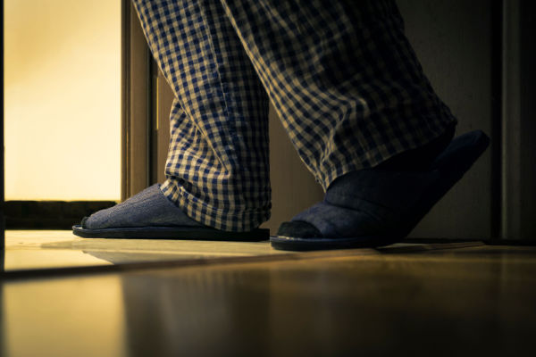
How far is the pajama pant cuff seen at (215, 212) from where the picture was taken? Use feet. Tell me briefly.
Roughly 3.8 ft.
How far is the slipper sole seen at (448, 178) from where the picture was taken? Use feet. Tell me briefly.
Roughly 3.1 ft.
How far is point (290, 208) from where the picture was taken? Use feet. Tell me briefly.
Roughly 4.6 ft.
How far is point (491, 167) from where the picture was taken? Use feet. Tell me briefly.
Roughly 4.1 ft.
